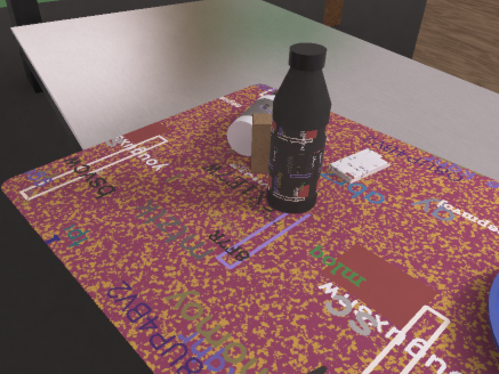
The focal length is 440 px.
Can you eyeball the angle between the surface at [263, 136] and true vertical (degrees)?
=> 0 deg.
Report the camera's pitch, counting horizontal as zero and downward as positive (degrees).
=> 36 deg.
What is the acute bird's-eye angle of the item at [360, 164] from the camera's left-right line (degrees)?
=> 36 deg.
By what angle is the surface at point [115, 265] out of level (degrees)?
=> 0 deg.
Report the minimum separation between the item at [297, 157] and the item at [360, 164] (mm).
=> 42 mm.
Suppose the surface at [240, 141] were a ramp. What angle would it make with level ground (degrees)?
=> 90 deg.
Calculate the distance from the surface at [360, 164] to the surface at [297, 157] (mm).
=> 126 mm.
